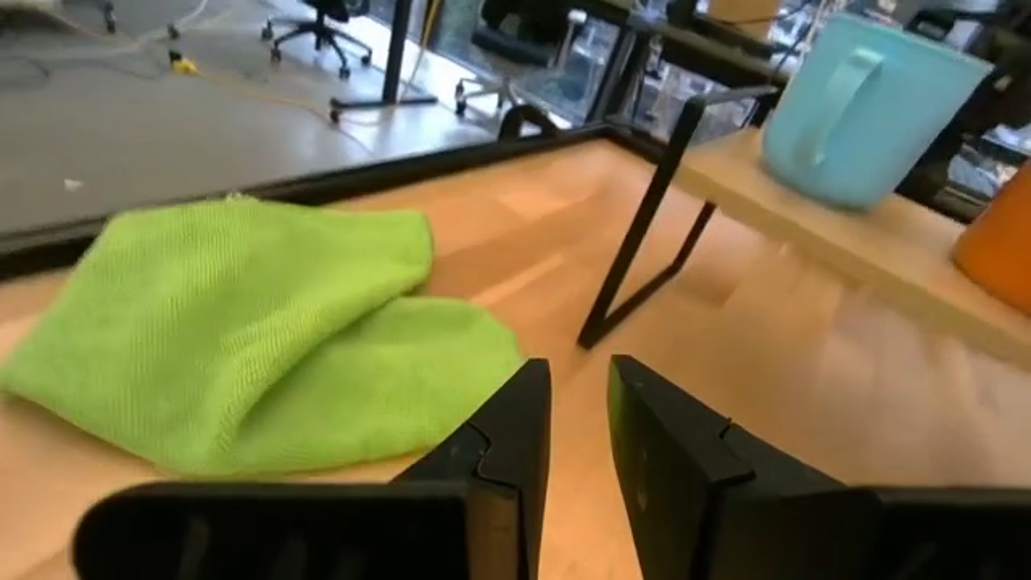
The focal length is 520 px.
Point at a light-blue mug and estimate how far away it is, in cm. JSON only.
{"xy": [881, 86], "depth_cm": 26.8}
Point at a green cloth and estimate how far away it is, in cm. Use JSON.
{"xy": [231, 347], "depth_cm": 25.5}
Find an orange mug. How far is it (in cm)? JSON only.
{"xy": [993, 244], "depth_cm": 27.8}
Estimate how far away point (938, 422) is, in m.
0.451
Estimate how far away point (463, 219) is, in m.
0.480
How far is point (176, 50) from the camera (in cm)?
298.8
